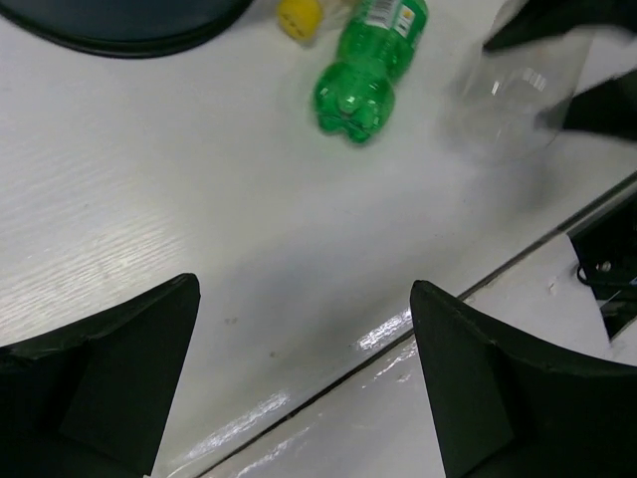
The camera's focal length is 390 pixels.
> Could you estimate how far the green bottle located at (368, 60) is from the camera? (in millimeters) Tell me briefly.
276 millimeters, roughly.
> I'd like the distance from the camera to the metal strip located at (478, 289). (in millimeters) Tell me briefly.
It's about 349 millimeters away.
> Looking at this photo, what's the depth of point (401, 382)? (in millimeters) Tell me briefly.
317 millimeters from the camera.
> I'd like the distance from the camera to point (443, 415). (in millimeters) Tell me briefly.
Somewhere near 110 millimeters.
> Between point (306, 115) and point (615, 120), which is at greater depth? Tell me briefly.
The more distant is point (306, 115).
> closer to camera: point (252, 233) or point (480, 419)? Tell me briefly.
Looks like point (480, 419).
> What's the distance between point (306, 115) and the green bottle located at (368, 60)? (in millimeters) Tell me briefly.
Estimated: 65 millimeters.
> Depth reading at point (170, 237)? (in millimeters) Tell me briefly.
I'd estimate 276 millimeters.
